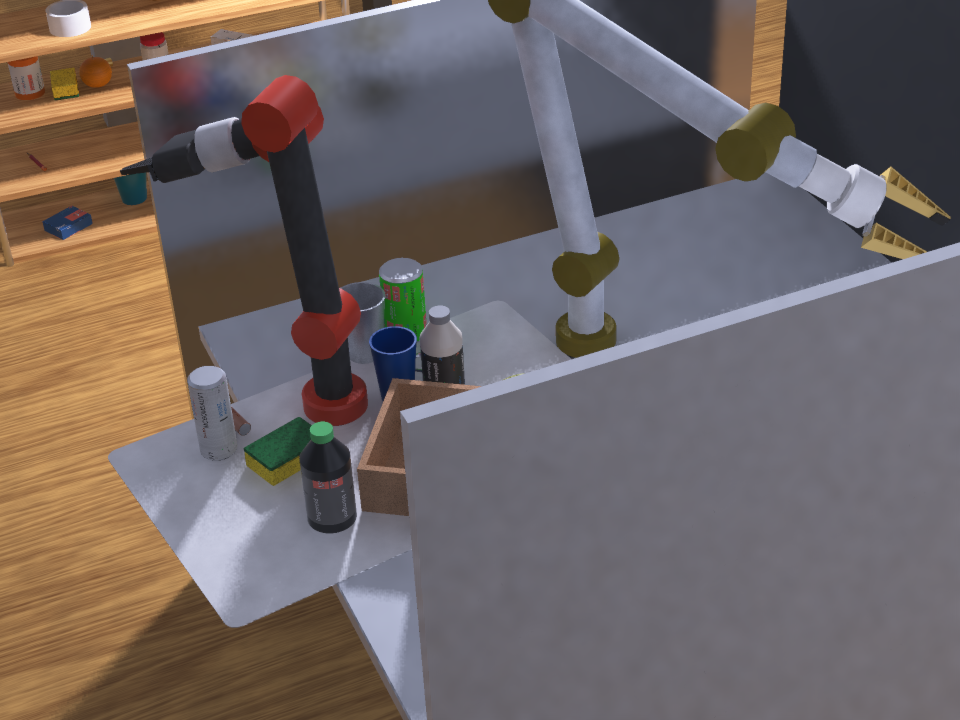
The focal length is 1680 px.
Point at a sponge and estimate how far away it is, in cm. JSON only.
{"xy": [279, 451], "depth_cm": 232.7}
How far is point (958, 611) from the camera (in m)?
2.120
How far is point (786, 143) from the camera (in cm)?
202.7
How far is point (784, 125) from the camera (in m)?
2.033
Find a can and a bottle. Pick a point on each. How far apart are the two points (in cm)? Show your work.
Can: at (404, 294), depth: about 251.1 cm
Bottle: at (442, 349), depth: about 239.1 cm
Gap in the image plane: about 10.2 cm
Depth gap = 251.1 - 239.1 = 12.0 cm
Distance = sqrt(gap in the image plane^2 + depth gap^2) = sqrt(10.2^2 + 12.0^2) = 15.7 cm
